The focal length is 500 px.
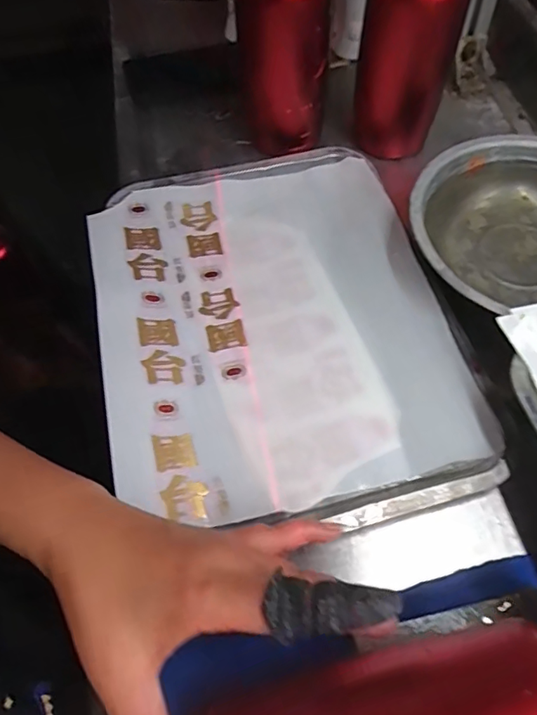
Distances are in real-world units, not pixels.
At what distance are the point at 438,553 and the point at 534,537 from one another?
0.210 feet

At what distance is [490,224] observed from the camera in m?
0.45

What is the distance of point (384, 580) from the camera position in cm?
31.7

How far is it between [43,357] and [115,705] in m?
0.78

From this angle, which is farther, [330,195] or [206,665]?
[330,195]

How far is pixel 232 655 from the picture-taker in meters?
0.23

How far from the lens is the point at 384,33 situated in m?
0.43

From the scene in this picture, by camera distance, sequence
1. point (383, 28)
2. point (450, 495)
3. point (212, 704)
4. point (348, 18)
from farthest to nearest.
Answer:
point (348, 18) > point (383, 28) > point (450, 495) > point (212, 704)

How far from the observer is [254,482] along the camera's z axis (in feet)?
1.16

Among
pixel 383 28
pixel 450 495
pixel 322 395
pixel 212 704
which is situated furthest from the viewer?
pixel 383 28

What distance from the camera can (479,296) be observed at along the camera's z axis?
0.37 m

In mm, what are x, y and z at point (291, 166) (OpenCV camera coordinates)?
(23, -187, 486)

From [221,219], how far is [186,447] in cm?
22.5

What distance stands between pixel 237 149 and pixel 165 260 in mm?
176

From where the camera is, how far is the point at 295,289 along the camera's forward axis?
1.410 feet

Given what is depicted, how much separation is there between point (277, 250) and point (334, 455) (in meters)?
0.19

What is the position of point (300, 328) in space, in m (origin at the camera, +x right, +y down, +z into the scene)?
(0.027, -0.024, 0.416)

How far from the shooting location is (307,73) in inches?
17.50

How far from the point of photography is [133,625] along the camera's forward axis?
23.4 centimetres

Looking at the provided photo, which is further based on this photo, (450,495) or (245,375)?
(245,375)

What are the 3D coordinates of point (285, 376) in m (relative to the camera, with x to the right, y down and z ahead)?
(0.014, 0.015, 0.393)

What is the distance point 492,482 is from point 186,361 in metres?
0.24

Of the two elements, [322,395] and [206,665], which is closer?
[206,665]
